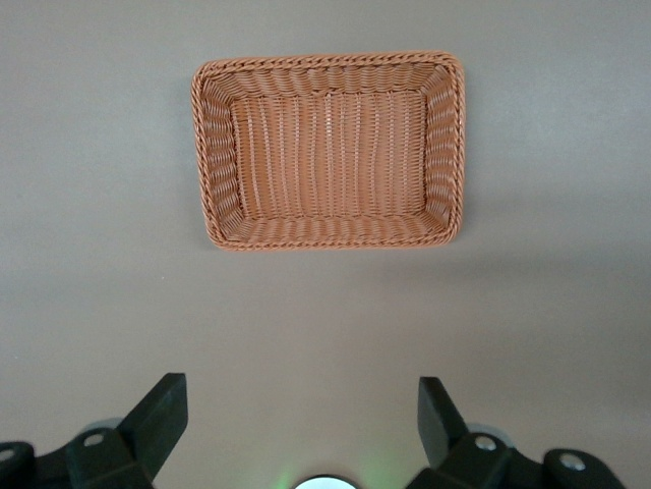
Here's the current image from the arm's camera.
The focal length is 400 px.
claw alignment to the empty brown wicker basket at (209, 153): 149 mm to the left, 157 mm up
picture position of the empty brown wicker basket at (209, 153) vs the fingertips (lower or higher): higher
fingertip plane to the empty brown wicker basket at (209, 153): 371 mm
